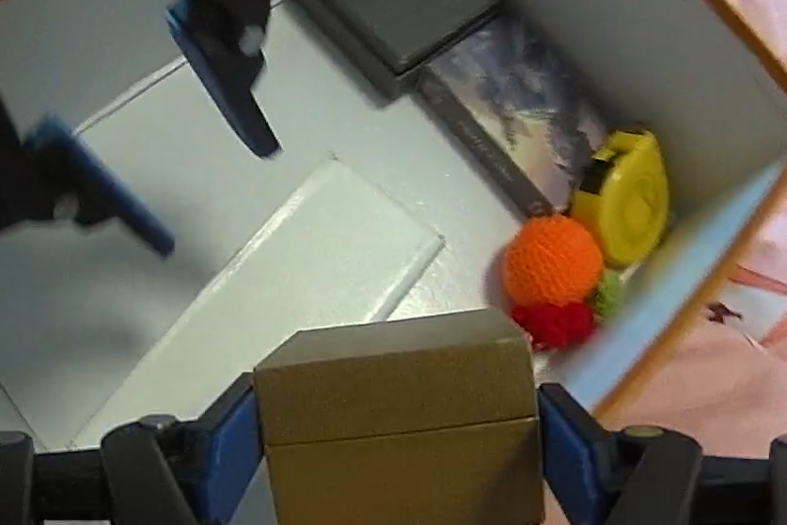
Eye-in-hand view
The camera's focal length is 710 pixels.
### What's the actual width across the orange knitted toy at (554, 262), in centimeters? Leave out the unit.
4.0

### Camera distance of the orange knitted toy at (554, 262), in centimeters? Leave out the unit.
27.7

